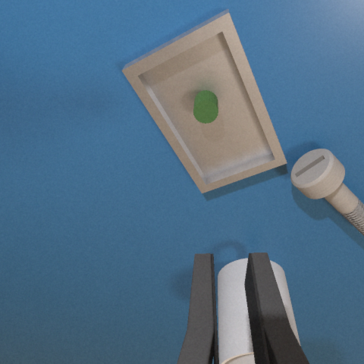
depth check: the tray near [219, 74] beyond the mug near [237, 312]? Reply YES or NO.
NO.
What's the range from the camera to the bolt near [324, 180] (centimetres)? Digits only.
21.6
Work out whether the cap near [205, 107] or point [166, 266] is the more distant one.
point [166, 266]
